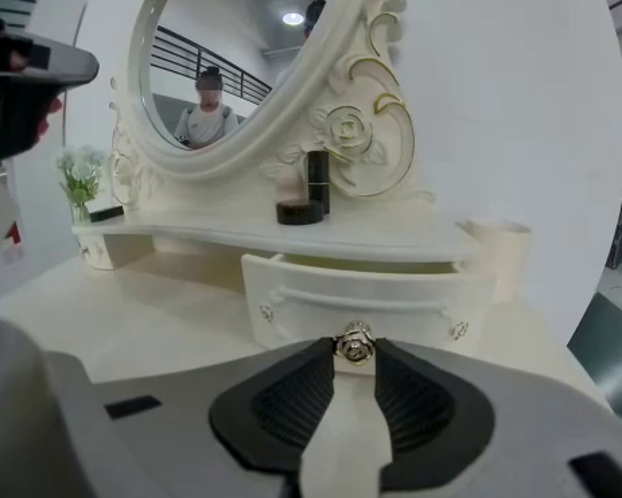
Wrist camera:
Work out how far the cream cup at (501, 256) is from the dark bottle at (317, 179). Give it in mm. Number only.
226
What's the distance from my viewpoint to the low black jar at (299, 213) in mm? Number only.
205
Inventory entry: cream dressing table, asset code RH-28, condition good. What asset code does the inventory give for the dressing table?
The asset code given is RH-28.
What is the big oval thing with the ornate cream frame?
It is a mirror.
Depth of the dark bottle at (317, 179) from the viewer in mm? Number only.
230
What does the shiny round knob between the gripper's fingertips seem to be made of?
It seems to be made of metal.
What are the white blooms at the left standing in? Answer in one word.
Vase
